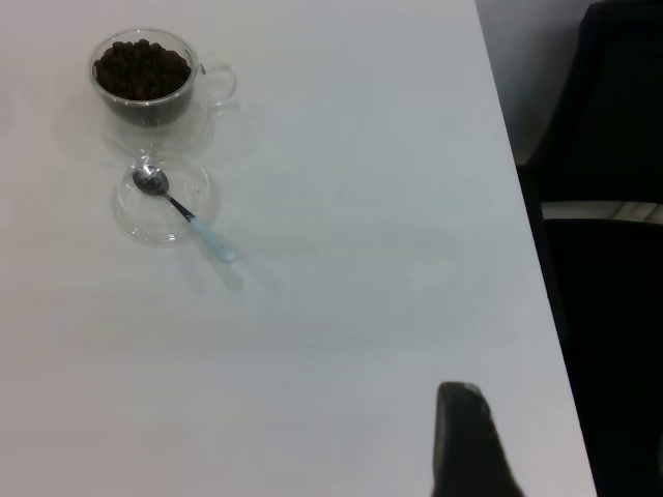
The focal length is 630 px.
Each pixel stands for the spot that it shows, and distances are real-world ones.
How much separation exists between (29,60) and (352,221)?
34.6 cm

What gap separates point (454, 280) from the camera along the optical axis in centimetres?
53.2

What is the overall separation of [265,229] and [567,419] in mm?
283

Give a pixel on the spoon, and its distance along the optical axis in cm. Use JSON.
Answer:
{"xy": [186, 212], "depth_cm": 53.7}

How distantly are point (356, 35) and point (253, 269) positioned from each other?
0.299 m

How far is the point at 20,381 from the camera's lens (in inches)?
17.91

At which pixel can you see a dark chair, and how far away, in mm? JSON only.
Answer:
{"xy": [610, 155], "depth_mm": 973}

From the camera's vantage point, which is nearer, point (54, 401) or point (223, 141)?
point (54, 401)

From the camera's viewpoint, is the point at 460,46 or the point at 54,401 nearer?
the point at 54,401

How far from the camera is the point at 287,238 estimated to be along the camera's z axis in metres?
0.537

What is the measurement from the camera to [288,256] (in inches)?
20.79

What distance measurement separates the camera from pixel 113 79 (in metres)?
0.507

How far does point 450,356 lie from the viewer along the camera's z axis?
0.498 metres

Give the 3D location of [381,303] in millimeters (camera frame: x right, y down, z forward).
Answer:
(45, 40, 514)

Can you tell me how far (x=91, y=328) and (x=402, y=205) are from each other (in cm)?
27.8

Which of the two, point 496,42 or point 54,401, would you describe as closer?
point 54,401

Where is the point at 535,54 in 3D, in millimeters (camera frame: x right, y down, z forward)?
(308, -297, 940)

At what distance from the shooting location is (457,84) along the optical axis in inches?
25.37

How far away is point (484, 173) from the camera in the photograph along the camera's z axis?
59.1 cm
